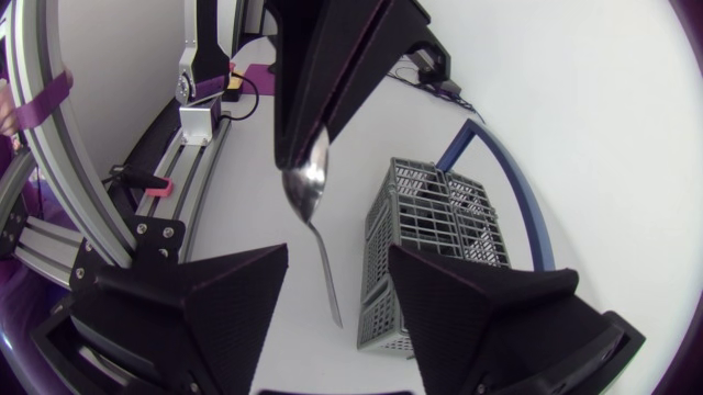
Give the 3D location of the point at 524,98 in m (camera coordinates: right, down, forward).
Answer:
(0.668, -0.317, 0.692)

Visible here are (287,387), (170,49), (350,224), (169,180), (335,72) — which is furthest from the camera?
(170,49)

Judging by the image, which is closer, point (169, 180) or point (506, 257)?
point (506, 257)

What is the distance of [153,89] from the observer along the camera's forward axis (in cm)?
141.9

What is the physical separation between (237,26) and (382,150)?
2.766 m

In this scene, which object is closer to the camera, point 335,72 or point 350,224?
point 335,72

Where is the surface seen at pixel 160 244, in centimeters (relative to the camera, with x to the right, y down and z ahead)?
(-20.6, 6.8, 22.5)

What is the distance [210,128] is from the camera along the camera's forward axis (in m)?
0.366

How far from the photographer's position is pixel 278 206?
1.198 feet

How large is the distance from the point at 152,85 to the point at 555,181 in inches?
94.13

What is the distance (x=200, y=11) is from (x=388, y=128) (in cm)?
49.9

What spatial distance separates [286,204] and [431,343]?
326mm

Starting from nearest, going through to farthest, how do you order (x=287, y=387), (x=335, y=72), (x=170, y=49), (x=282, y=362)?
(x=335, y=72) < (x=287, y=387) < (x=282, y=362) < (x=170, y=49)

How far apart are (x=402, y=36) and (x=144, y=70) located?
2.006 m

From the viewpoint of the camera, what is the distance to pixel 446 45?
3.778ft

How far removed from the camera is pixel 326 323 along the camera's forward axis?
10.20 inches

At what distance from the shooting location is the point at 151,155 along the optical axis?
1.276 m

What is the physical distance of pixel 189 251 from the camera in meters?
0.265

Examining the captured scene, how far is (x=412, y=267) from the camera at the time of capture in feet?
0.293

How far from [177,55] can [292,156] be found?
2.345m

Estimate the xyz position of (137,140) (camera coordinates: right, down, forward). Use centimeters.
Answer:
(-148.2, -32.0, 135.5)

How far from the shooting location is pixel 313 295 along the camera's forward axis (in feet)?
0.923

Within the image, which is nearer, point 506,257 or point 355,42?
point 355,42
